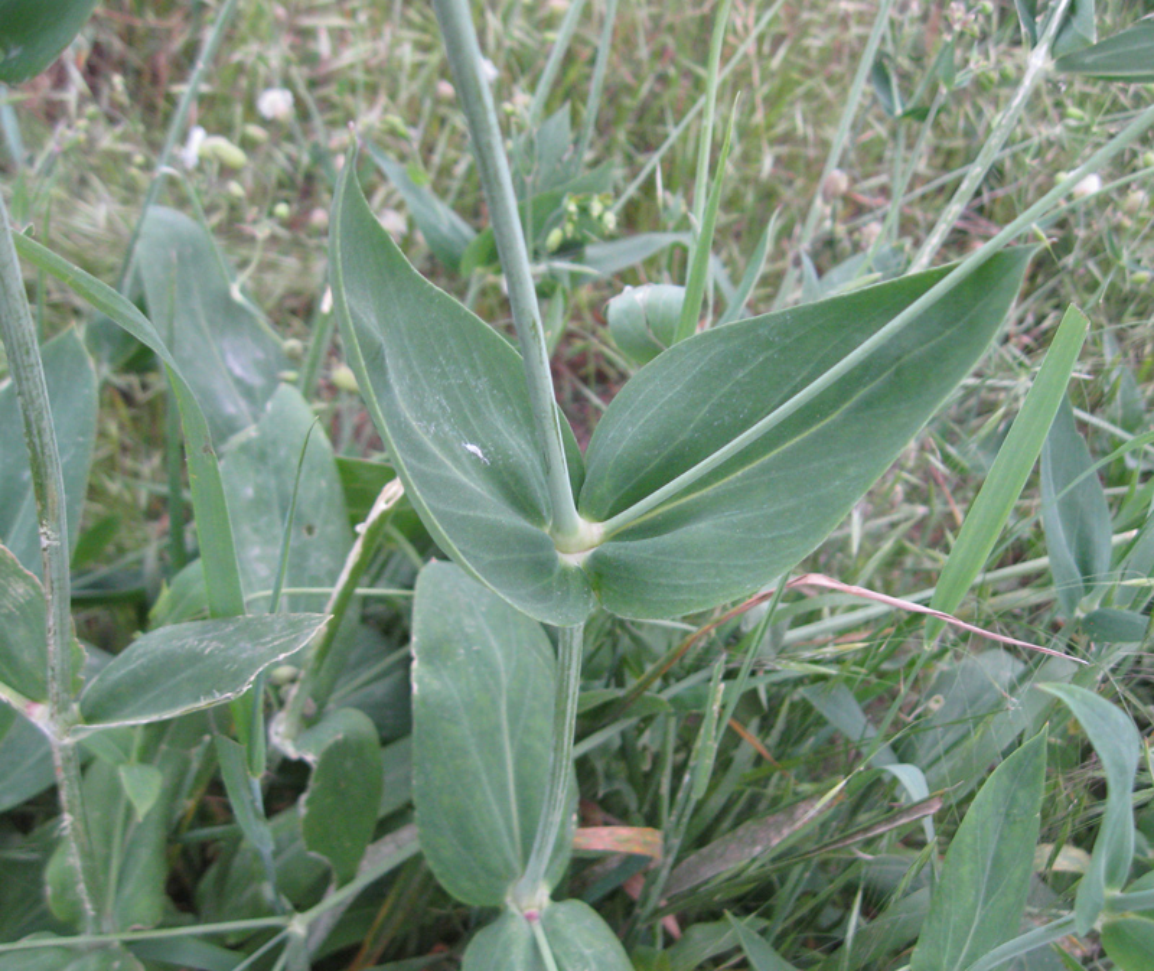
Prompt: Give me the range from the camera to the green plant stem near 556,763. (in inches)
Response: 7.5 inches, roughly.

